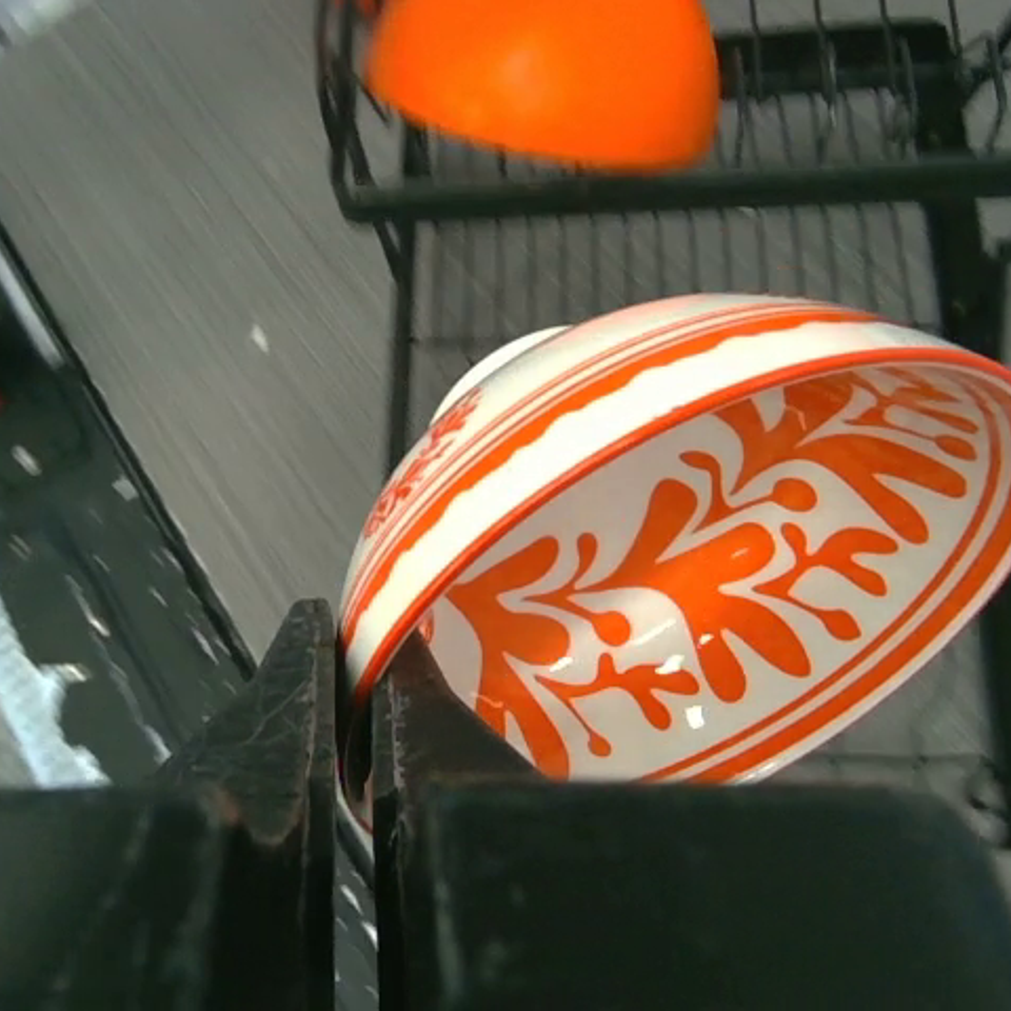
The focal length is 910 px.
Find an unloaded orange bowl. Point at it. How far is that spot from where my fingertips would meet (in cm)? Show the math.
Where the fingertips would meet: at (360, 628), depth ~ 14.9 cm
Unloaded orange bowl: at (571, 83), depth ~ 24.2 cm
Ahead = object depth - fingertip depth = 24.2 - 14.9 = 9.3 cm
Right of the fingertips ~ 5.5 cm
Down from the fingertips ~ -13.4 cm
Straight-line distance = sqrt(ahead**2 + right**2 + down**2) = sqrt(9.3**2 + 5.5**2 + (-13.4)**2) = 17.2 cm
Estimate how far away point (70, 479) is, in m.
0.544
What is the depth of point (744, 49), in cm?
49.1
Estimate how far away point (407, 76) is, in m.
0.257
